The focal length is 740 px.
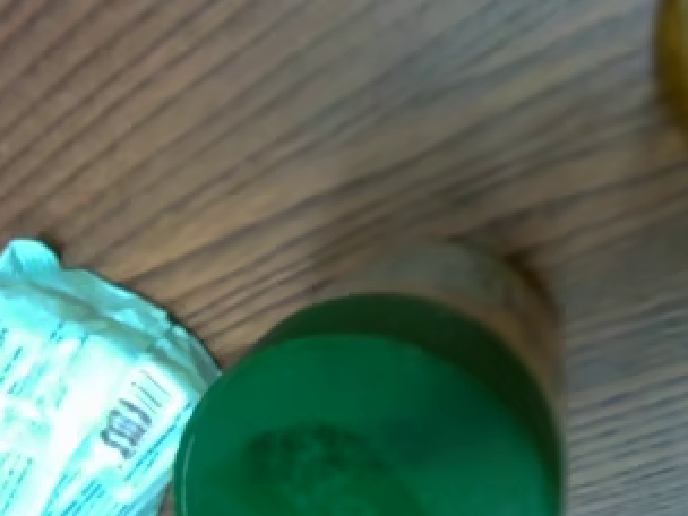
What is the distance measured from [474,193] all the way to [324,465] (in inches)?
3.65

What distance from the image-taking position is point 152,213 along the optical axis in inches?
8.32

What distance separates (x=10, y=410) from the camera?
20.4 centimetres

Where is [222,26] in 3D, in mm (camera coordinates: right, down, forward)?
(-30, -59, 195)

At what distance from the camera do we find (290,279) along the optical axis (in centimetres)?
20.3

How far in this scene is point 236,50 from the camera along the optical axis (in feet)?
0.641

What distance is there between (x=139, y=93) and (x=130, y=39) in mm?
14

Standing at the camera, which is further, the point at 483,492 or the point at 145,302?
the point at 145,302

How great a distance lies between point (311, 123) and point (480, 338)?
0.299 feet

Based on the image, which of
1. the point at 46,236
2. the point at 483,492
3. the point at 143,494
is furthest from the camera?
the point at 46,236

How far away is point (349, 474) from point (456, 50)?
4.33 inches

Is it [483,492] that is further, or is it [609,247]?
[609,247]

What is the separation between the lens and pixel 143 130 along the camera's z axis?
0.679 ft

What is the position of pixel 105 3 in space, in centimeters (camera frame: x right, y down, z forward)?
(-6.2, -6.6, 20.3)

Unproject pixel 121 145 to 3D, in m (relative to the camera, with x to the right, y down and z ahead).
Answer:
(-0.060, -0.030, 0.210)

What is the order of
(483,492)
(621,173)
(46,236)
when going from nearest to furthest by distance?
(483,492) < (621,173) < (46,236)

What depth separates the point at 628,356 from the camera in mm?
181

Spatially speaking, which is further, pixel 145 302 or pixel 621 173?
pixel 145 302

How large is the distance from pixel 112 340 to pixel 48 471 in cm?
4.2

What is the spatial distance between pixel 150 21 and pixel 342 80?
5.4cm

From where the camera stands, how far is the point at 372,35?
184mm

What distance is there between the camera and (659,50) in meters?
0.164

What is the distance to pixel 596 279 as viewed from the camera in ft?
0.590
